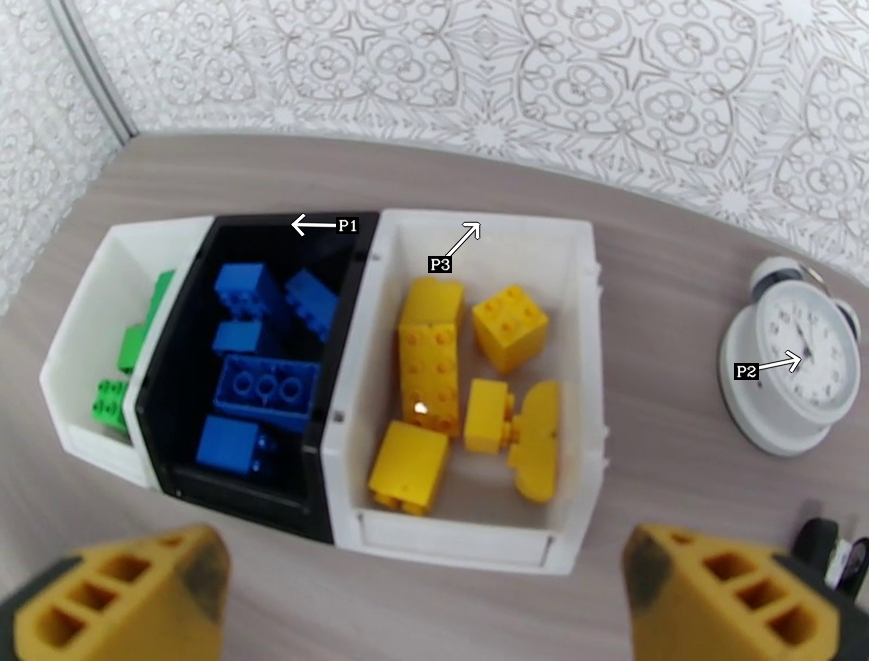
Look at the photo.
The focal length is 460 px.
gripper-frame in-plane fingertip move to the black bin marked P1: Left 9 cm, then up 2 cm.
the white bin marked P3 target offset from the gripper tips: Right 2 cm, then up 3 cm, then forward 19 cm.
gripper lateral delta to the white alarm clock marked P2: Right 23 cm.
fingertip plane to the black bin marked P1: 21 cm.
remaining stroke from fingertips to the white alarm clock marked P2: 12 cm.
